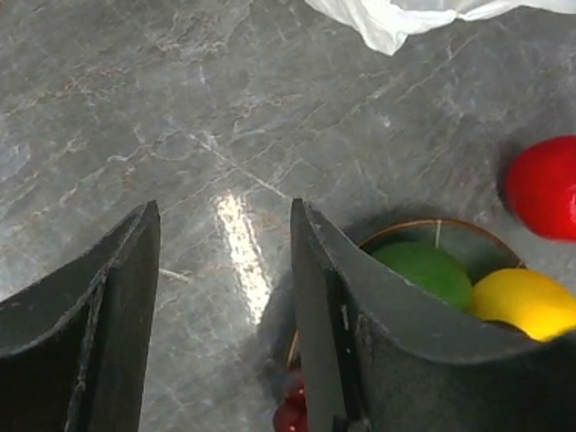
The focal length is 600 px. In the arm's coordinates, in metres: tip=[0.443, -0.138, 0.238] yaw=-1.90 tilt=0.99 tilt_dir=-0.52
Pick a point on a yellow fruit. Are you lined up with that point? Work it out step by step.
Yellow fruit: at (518, 296)
Going straight down, the gripper lands at: (126, 204)
Gap right in the picture ≈ 0.236 m
Gap up in the picture ≈ -0.060 m
Picture right, in the arm's axes = (cos(yaw), sin(yaw)) = (cos(-1.90), sin(-1.90)) = (-0.323, -0.946)
Picture up, in the arm's axes = (-sin(yaw), cos(yaw)) = (0.946, -0.323)
Move = gap right * picture right + gap up * picture up = 0.236 * (-0.323, -0.946) + (-0.060) * (0.946, -0.323) = (-0.133, -0.204) m
New position = tip + move = (0.443, -0.138) + (-0.133, -0.204) = (0.310, -0.342) m
Distance to move = sqrt((-0.133)^2 + (-0.204)^2) = 0.244 m
Lined up (within 0.02 m)? 0.244 >= 0.02, so no
